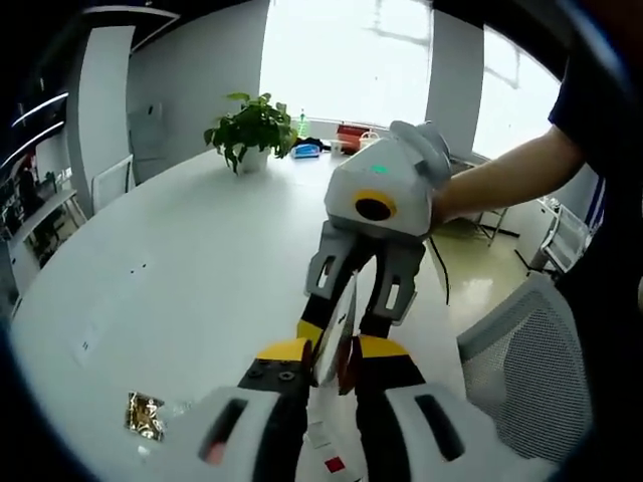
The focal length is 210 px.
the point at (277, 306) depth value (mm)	304
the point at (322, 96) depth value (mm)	1841
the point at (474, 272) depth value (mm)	1549
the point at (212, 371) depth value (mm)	202
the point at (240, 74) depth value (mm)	1670
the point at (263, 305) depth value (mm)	302
